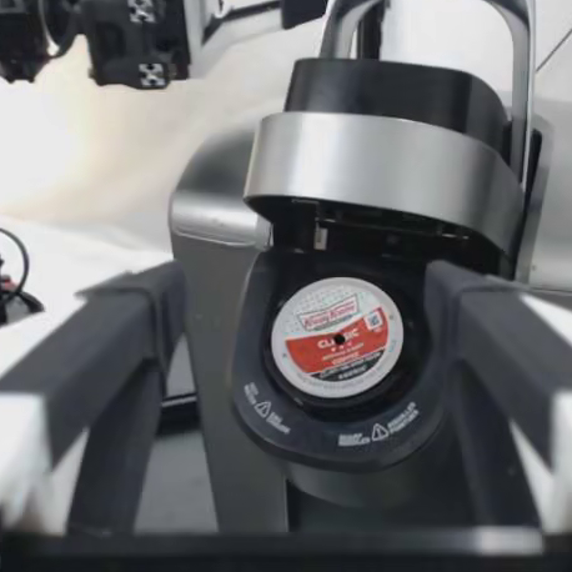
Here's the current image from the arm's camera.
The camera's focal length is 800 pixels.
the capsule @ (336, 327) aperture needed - 5.1 cm.
